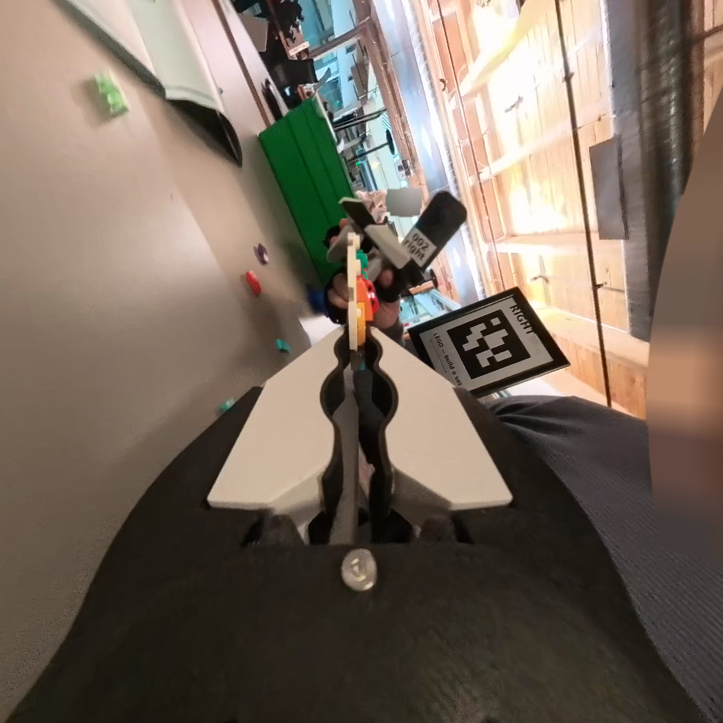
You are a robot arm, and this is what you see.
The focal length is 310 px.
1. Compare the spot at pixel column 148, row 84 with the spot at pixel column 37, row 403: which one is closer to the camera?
That would be the spot at pixel column 37, row 403.
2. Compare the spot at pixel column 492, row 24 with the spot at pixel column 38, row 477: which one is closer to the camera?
That would be the spot at pixel column 38, row 477.
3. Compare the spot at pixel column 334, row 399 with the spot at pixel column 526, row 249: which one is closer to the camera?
That would be the spot at pixel column 334, row 399.
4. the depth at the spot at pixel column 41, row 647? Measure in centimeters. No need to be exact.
Close to 6 centimetres.
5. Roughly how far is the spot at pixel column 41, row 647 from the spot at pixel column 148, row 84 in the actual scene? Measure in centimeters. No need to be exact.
Around 27 centimetres, point to point.
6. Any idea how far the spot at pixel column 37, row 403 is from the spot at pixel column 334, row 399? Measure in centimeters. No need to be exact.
It's about 7 centimetres.
